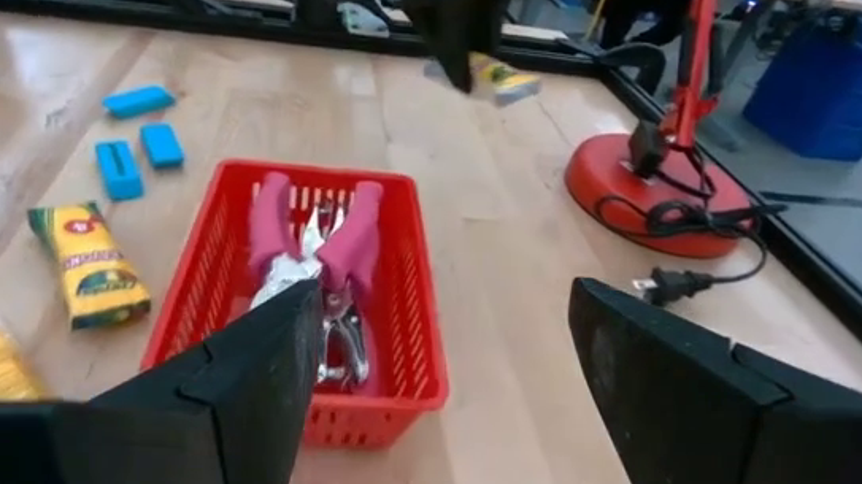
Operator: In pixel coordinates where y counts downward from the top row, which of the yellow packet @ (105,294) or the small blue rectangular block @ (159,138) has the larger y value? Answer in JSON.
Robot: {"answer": "the yellow packet"}
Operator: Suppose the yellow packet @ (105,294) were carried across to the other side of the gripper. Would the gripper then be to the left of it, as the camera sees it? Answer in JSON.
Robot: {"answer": "yes"}
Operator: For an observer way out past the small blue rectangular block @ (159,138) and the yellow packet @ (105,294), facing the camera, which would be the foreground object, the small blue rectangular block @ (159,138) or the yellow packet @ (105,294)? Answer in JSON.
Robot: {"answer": "the small blue rectangular block"}
